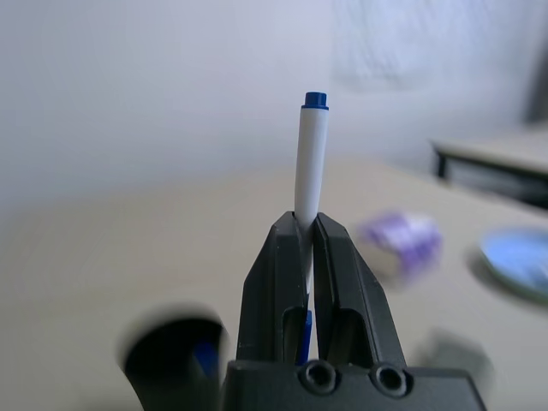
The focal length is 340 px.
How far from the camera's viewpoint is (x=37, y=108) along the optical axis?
83.0 cm

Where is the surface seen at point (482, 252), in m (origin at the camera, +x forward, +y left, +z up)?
(0.579, -0.359, -0.077)

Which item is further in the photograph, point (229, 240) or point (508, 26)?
point (508, 26)

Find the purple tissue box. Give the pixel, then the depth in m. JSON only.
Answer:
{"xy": [404, 241], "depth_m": 0.539}

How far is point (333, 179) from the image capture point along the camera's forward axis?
104.7 cm

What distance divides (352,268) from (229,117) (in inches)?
38.58

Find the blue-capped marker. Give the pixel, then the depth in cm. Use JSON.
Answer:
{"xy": [309, 156], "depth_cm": 11.8}

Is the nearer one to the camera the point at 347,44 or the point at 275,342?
the point at 275,342

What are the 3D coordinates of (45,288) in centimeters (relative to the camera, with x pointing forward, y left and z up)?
(56.2, 38.2, -13.7)

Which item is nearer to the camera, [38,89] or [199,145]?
[38,89]

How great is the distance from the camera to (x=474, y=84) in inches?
54.75

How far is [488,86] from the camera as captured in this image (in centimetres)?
142.4

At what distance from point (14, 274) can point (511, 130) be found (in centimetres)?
192.2

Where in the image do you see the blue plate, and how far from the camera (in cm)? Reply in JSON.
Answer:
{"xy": [518, 259], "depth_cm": 55.3}

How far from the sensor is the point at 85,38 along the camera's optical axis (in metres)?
0.828

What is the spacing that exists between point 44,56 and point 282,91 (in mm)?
632

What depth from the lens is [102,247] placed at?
0.689 metres

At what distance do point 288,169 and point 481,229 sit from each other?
621 millimetres

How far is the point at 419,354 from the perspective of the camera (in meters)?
0.403

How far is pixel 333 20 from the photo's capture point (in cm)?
106.5
